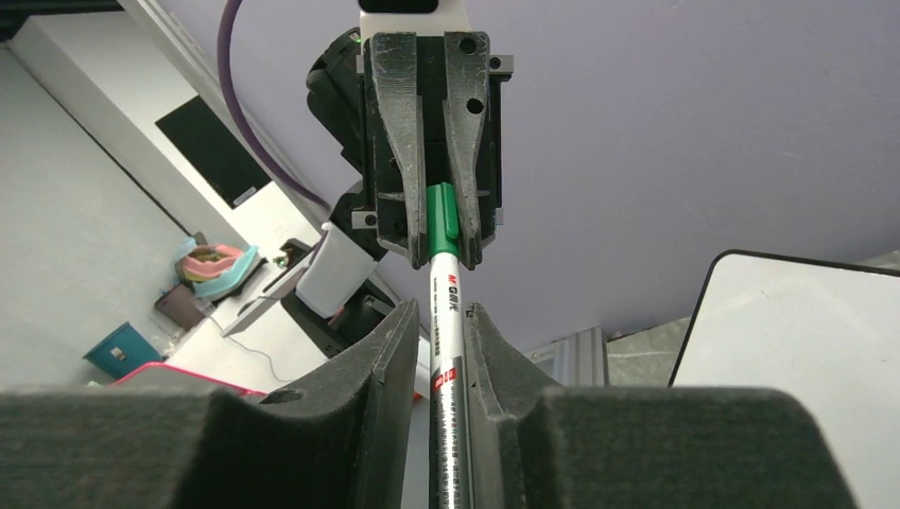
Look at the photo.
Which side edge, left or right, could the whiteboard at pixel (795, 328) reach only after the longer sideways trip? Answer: Left
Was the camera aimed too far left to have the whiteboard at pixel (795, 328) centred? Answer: Yes
